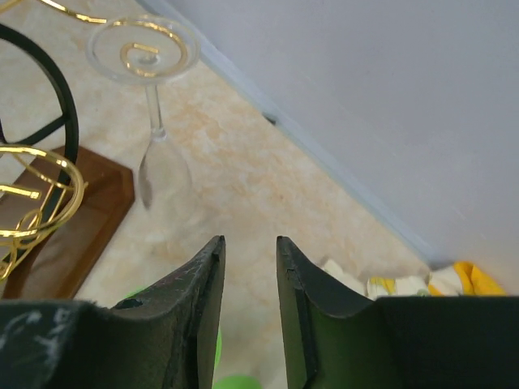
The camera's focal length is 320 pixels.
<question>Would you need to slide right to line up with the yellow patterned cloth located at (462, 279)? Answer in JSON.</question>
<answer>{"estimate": true}</answer>
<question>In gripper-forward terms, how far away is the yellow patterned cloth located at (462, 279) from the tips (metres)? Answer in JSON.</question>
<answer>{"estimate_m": 0.109}</answer>
